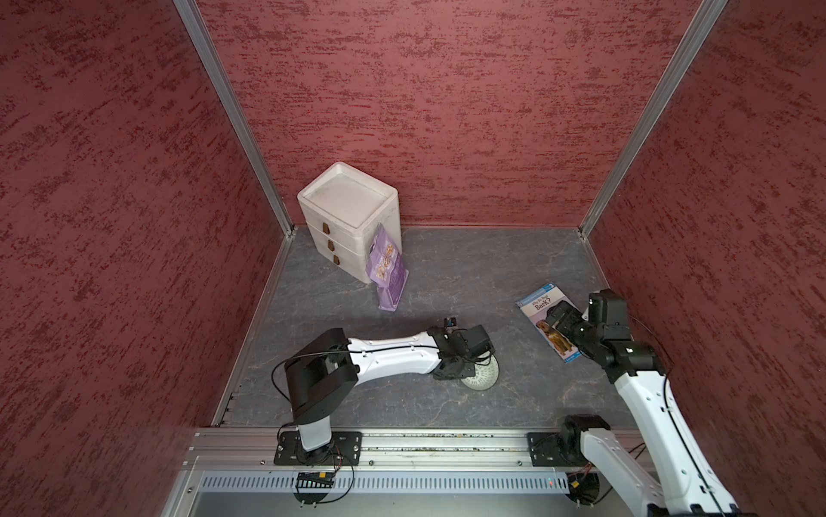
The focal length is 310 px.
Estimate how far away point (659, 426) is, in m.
0.45
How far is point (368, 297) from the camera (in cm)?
102.9
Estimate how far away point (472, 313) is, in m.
1.00
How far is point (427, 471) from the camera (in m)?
0.73
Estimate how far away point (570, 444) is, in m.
0.68
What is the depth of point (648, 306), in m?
0.93
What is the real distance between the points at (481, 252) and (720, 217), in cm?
64.8
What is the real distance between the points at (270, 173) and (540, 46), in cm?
90.4
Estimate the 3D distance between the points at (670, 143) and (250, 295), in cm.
132.8
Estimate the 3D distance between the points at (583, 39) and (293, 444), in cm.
121.8
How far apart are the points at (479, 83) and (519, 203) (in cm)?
48.0
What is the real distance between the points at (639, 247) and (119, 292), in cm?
131.0
